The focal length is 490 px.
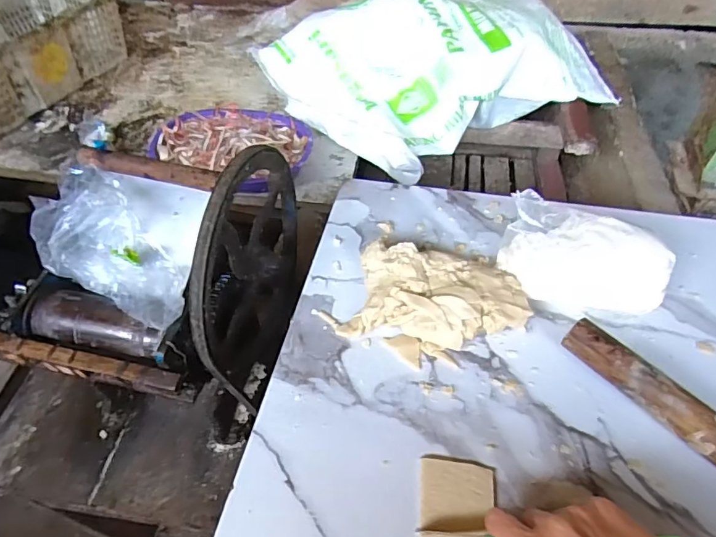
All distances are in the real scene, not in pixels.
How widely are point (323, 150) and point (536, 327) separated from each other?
0.679 meters

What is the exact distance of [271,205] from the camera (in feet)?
1.904

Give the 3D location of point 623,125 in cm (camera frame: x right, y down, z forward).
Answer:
(57.7, -31.0, 106.1)

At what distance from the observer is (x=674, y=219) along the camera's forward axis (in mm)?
576

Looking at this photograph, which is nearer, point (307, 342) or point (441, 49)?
point (307, 342)

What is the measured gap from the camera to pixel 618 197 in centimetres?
101.3

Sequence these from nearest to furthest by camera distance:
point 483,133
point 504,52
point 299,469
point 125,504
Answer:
1. point 299,469
2. point 125,504
3. point 504,52
4. point 483,133

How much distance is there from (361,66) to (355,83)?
3.6 cm

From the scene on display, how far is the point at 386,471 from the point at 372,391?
0.075m

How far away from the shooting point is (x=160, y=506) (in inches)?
23.96

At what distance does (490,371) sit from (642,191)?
2.246 feet

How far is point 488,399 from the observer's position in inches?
17.73

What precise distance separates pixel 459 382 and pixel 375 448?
0.332ft

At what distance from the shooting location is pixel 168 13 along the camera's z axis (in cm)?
143.1

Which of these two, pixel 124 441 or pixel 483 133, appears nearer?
pixel 124 441

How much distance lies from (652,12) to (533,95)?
0.759 metres

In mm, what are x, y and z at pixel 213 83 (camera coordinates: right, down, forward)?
(-351, -449, 1203)

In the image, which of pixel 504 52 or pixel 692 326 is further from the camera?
pixel 504 52

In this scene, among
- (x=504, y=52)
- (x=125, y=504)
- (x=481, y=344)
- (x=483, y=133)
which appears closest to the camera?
(x=481, y=344)

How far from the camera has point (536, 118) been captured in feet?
3.603

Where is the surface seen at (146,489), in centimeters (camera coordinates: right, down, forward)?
(-26.9, 28.2, 62.4)

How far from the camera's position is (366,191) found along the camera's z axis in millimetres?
655

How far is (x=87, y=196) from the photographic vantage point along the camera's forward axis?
20.13 inches
